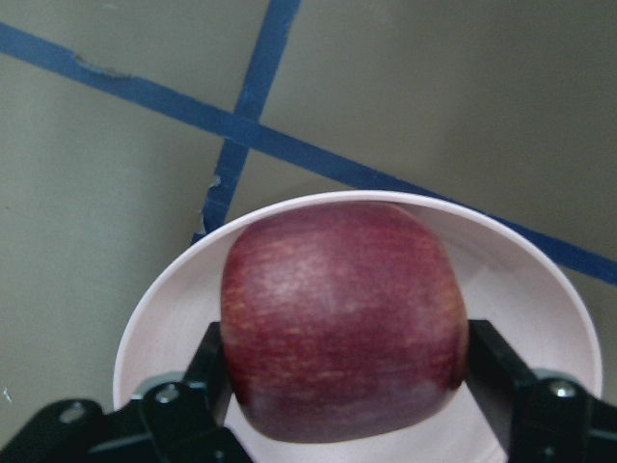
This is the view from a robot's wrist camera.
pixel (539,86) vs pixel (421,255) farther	Pixel (539,86).
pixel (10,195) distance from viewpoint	177 mm.
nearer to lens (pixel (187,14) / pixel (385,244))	Pixel (385,244).
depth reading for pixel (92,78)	161 mm.
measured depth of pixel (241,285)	121 mm.
